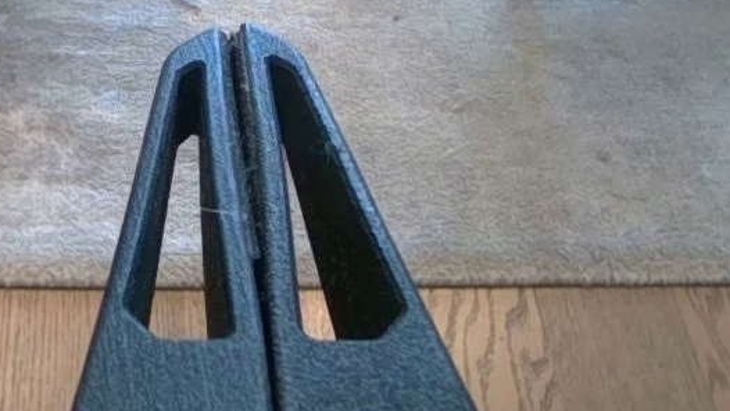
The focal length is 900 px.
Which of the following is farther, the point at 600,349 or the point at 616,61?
the point at 616,61

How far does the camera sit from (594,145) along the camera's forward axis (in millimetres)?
963

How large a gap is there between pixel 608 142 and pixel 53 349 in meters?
0.58

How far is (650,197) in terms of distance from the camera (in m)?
0.94

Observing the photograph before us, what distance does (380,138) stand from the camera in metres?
0.92

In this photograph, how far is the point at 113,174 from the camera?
0.84m

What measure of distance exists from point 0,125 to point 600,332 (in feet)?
1.94

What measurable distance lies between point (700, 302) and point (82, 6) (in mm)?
672

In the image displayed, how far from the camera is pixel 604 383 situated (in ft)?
2.75

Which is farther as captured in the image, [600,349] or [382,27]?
[382,27]

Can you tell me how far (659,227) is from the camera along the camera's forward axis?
930 millimetres

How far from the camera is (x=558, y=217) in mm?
912

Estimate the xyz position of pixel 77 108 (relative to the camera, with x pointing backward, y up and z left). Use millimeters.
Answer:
(-870, 95, 292)

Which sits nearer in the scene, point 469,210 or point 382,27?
point 469,210

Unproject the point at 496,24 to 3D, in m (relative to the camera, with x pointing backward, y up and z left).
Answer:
(-1.027, 0.202, -0.140)

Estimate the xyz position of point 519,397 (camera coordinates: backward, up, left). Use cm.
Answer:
(-81.6, -15.7, -12.1)

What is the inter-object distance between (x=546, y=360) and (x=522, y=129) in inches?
9.43

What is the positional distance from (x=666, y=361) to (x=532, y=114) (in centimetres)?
26.3

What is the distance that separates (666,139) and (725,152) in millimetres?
56

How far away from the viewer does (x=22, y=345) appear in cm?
75.1

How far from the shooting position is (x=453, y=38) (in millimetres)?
1004
